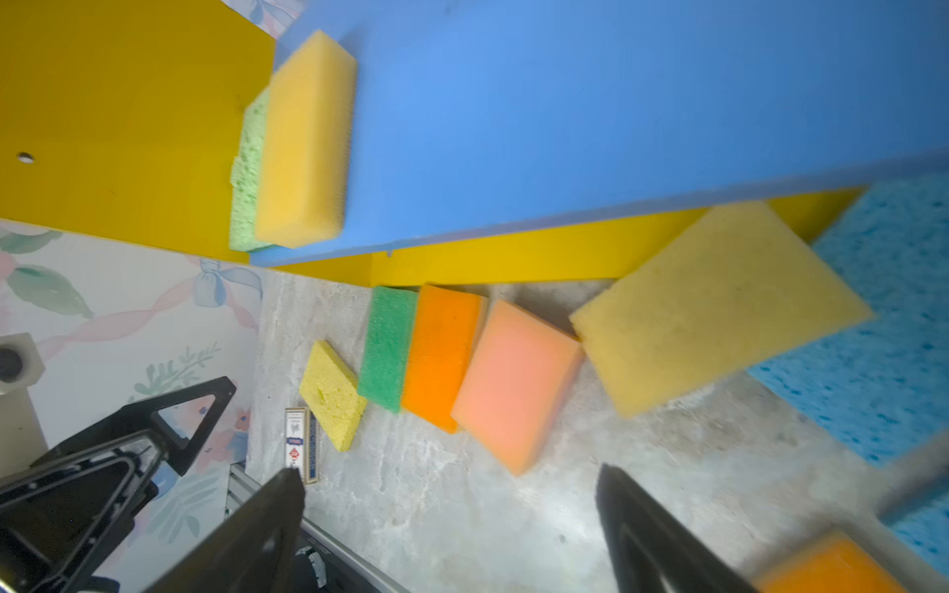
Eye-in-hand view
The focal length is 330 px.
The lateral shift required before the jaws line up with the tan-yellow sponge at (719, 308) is 5.4 inches to the right.
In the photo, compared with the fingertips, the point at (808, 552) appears lower.
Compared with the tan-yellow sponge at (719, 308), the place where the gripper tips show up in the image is lower.
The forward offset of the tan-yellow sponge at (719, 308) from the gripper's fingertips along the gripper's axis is 3.3 inches.
